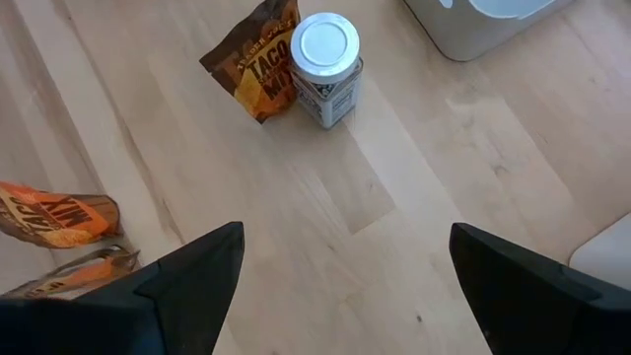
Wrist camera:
**Question:** What planar nudge makes the fingers point straight at the white-capped jar in cm? No need to be exact. Don't use digits.
**Answer:** zero centimetres to the left, five centimetres up

